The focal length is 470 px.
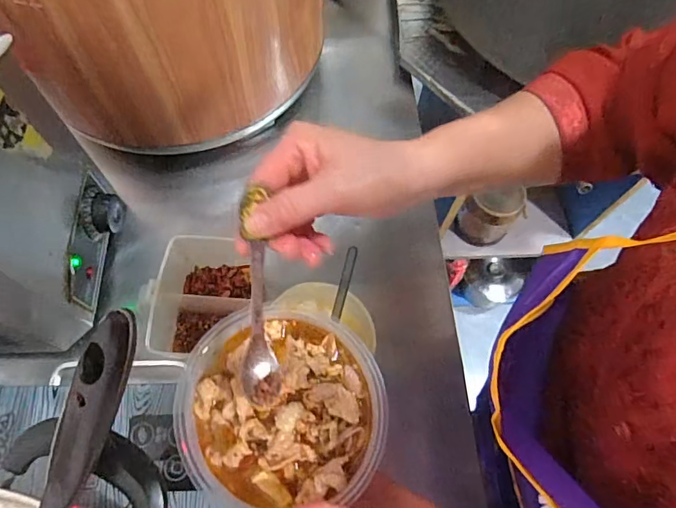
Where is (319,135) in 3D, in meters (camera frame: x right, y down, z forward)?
(-0.012, -0.072, 0.283)

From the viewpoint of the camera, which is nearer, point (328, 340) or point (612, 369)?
point (612, 369)

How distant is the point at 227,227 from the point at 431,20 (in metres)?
0.411

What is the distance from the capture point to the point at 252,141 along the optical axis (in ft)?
2.012

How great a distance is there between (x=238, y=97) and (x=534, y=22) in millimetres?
336

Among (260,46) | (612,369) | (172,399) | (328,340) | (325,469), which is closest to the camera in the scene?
(612,369)

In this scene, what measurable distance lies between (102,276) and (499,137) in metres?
0.429

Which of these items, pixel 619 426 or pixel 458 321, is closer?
pixel 619 426

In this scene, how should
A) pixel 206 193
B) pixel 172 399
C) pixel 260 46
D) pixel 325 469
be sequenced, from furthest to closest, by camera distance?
pixel 206 193, pixel 260 46, pixel 172 399, pixel 325 469

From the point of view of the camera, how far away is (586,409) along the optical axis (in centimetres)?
28.9

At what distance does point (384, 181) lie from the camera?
28.5 cm

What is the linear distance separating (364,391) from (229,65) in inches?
13.38

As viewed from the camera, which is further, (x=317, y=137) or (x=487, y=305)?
(x=487, y=305)

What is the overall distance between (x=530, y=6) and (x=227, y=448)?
0.529m

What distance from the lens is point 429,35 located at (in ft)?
2.146

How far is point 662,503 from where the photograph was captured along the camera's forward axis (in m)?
0.236

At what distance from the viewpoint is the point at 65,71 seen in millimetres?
423

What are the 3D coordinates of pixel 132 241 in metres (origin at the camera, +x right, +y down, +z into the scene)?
(-0.252, -0.015, 0.566)

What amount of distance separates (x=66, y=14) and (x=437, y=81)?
17.06 inches

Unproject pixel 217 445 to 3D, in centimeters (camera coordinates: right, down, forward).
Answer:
(-8.4, 13.3, 32.4)

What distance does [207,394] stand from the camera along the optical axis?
332mm

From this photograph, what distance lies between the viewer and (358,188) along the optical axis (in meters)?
0.278

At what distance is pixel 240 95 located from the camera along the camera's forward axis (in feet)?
1.650
